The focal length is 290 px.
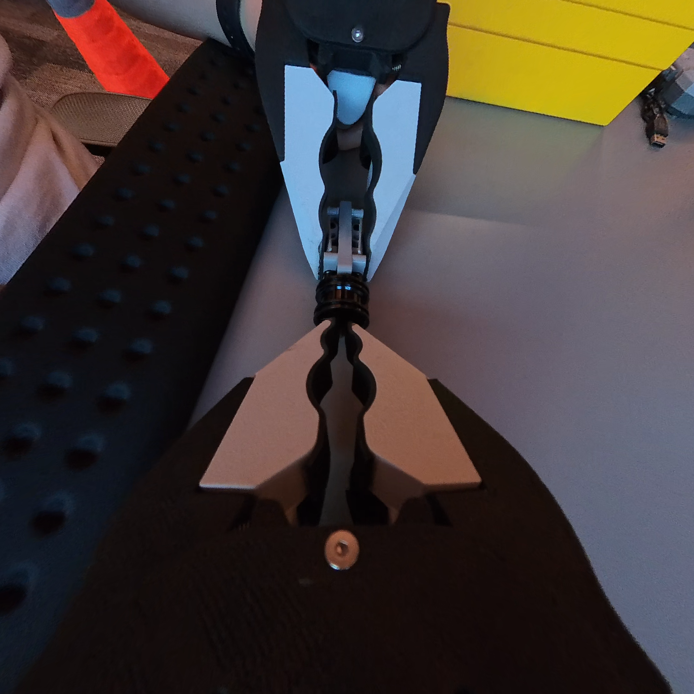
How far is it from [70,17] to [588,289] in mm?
1295

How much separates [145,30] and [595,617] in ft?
7.69

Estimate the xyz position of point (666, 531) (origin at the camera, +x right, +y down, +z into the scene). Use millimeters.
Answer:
(166, 96, 152)

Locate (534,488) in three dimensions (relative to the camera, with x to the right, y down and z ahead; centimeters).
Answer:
(4.1, 3.1, 6.4)

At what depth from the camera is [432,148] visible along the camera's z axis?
25.4cm

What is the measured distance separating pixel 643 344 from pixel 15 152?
1.333 ft

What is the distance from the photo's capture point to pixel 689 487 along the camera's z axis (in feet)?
0.53

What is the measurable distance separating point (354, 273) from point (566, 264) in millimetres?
171

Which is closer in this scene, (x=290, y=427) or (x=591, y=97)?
(x=290, y=427)

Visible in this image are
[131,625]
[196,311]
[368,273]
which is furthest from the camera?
[368,273]

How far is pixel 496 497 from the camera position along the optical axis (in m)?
0.06

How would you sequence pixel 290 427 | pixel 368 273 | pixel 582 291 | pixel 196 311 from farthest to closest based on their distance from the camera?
pixel 582 291, pixel 368 273, pixel 196 311, pixel 290 427

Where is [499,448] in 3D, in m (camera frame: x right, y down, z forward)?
(0.038, 0.025, 0.072)

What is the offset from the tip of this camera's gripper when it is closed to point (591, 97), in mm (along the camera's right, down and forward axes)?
(237, -228, 127)

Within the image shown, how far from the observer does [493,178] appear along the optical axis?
249 mm

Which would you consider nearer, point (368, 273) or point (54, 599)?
point (54, 599)

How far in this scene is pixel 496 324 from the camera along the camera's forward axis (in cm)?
19.0

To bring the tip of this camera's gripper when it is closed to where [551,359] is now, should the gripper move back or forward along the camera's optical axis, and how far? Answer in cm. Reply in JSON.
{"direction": "forward", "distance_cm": 3.1}

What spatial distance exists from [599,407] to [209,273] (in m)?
0.24

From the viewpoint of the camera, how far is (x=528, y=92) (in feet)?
0.92

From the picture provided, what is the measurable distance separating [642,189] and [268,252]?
1.139 feet

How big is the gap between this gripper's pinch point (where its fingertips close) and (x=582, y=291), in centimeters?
18.4

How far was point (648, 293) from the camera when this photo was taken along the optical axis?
219mm

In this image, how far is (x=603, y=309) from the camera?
207mm

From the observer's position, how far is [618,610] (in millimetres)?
135

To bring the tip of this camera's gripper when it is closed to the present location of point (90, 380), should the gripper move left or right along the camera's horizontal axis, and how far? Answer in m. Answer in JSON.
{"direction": "left", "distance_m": 0.108}

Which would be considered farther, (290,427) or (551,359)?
(551,359)
